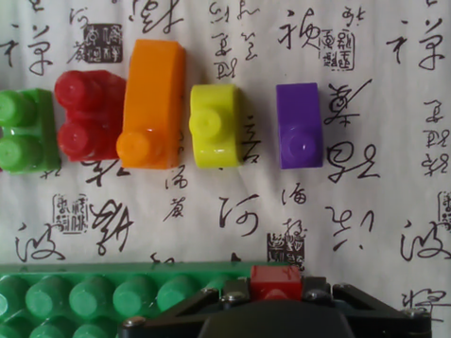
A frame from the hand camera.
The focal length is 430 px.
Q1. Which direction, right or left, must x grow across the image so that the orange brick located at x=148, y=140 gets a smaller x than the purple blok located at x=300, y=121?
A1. right

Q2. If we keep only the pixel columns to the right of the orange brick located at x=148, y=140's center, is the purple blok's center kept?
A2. yes

